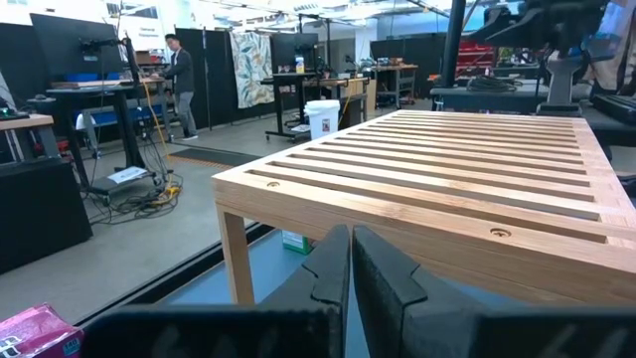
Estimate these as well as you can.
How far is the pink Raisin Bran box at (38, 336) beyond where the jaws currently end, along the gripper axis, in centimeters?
2.7
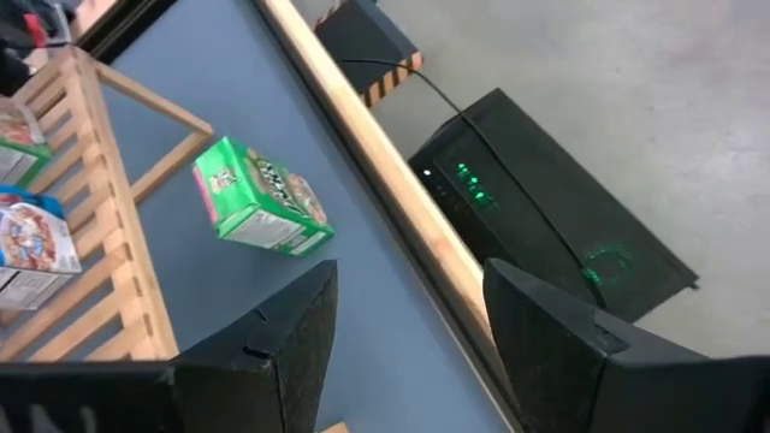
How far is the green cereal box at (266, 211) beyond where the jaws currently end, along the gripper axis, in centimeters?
18.6
